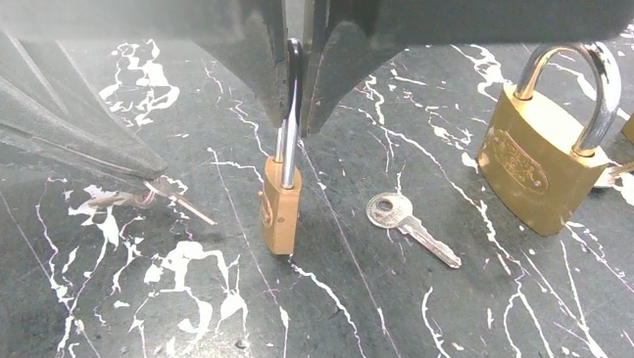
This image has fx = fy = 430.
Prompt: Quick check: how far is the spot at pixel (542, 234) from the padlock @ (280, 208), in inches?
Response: 4.2

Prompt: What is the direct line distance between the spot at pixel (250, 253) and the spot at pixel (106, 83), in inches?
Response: 6.0

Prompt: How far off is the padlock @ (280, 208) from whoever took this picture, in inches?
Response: 5.7

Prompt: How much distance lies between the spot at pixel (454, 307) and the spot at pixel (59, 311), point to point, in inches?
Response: 5.6

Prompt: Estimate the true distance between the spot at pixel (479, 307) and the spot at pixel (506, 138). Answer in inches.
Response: 2.7

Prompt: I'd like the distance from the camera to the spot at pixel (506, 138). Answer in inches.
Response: 6.8

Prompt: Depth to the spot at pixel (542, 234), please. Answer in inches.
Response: 6.8

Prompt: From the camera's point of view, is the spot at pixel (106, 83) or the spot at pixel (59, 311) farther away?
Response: spot at pixel (106, 83)

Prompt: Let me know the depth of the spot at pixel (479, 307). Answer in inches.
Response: 5.9

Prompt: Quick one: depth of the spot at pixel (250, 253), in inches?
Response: 6.5

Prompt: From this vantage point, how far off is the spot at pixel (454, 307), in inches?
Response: 5.9

